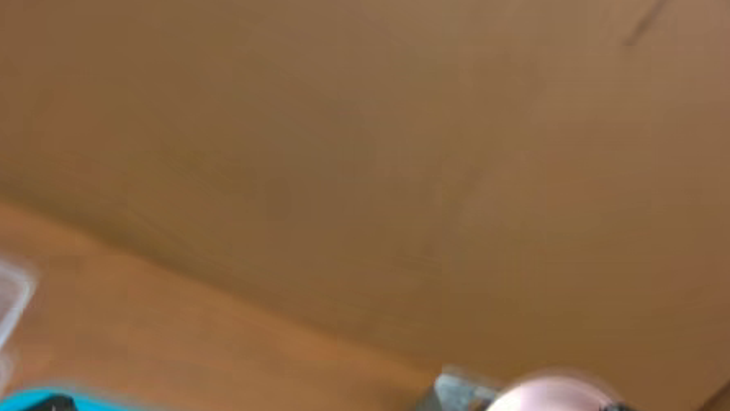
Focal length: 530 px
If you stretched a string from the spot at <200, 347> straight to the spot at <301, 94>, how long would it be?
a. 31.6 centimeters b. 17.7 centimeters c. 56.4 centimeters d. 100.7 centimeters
a. 31.6 centimeters

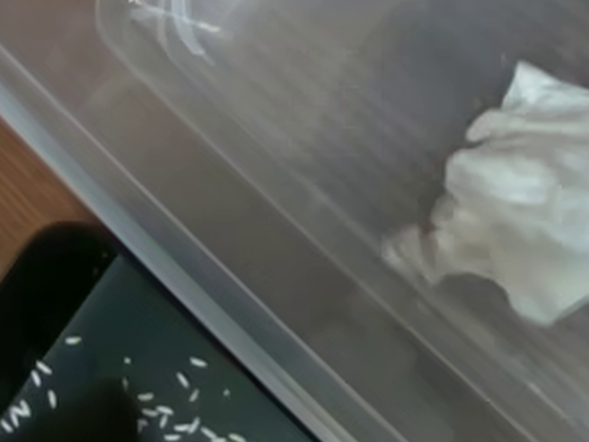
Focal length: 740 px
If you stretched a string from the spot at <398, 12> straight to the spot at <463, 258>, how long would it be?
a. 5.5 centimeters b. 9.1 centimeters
b. 9.1 centimeters

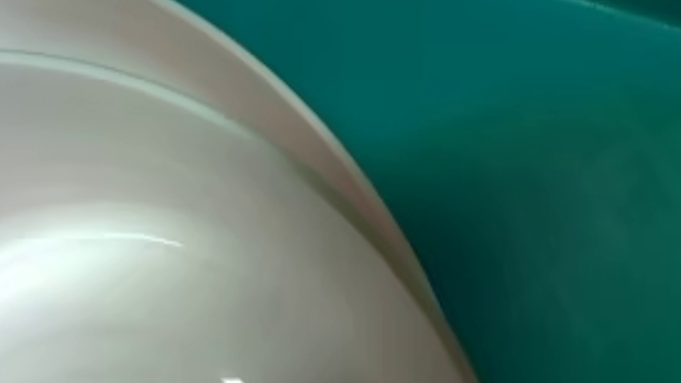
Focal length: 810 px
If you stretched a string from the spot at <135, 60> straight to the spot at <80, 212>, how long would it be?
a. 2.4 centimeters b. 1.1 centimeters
a. 2.4 centimeters

